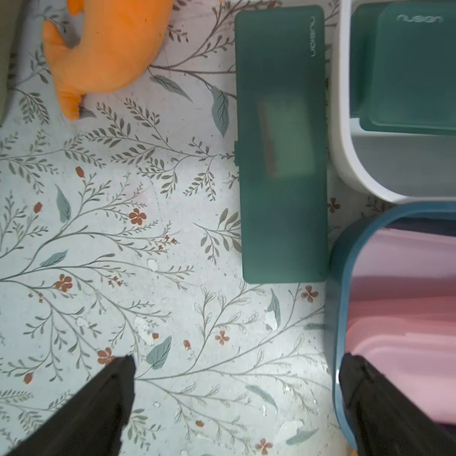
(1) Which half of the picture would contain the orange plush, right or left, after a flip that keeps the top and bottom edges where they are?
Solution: right
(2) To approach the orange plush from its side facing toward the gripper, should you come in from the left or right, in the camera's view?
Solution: right
